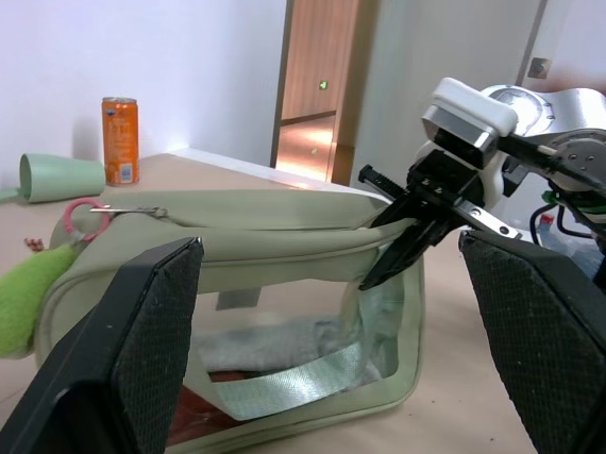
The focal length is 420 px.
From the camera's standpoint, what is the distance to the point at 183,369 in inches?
3.26

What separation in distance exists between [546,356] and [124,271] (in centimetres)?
7.6

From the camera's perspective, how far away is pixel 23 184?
587 millimetres

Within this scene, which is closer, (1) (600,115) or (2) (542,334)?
(2) (542,334)

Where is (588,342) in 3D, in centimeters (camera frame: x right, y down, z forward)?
(4.2, 1.7, 6.1)

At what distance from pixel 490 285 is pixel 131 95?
83.2 cm

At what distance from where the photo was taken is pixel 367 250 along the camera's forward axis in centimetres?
25.6

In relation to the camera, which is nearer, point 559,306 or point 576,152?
point 559,306

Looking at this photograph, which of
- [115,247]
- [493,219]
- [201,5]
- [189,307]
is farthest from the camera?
[201,5]

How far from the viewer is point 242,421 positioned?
0.862 feet

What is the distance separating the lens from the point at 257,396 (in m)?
0.253

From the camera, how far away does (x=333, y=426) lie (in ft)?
0.983

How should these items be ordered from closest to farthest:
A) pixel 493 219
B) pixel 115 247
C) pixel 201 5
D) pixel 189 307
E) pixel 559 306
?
pixel 559 306, pixel 189 307, pixel 115 247, pixel 493 219, pixel 201 5

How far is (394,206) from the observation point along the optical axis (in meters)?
0.283

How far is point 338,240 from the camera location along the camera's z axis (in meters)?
0.241

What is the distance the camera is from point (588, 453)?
0.062 m

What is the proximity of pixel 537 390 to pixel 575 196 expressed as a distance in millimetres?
315

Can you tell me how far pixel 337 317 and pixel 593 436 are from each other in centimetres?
25.5

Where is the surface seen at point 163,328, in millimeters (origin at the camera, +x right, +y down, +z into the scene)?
(-25, 18, 74)

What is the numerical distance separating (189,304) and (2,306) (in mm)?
146

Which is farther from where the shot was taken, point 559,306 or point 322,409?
point 322,409

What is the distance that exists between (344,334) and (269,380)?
0.066 metres

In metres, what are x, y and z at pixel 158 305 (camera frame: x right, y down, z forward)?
(-0.025, 0.014, 0.074)
